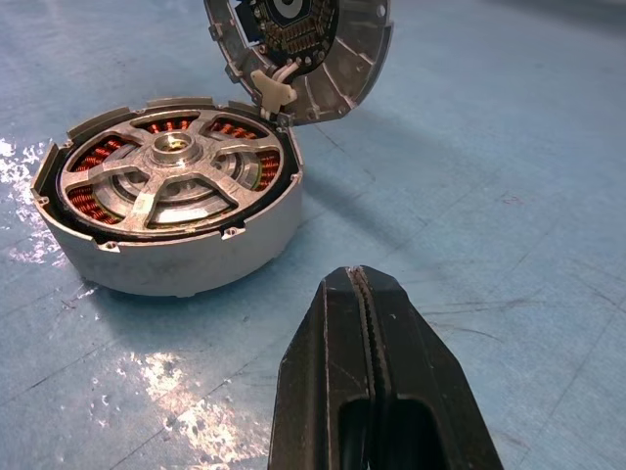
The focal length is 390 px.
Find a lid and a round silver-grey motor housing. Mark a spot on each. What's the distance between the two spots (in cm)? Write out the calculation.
Lid: at (307, 58), depth: about 14.7 cm
Round silver-grey motor housing: at (170, 198), depth: about 13.7 cm
Gap across the image: about 7.4 cm
Depth gap = 14.7 - 13.7 = 1.0 cm
Total distance = sqrt(gap across the image^2 + depth gap^2) = sqrt(7.4^2 + 1.0^2) = 7.5 cm
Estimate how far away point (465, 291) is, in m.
0.151
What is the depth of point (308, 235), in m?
0.169
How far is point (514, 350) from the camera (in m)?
0.134
